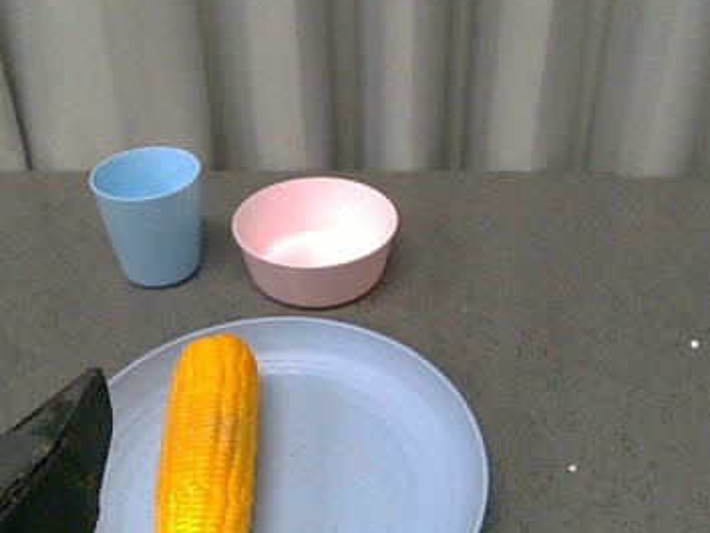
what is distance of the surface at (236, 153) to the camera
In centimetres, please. 76.8 cm
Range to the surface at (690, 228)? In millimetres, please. 653 mm
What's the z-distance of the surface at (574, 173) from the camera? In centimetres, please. 73.6 cm
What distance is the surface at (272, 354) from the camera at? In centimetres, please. 50.8 cm
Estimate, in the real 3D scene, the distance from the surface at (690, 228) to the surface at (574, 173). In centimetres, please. 12.3 cm
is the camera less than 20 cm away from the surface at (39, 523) yes
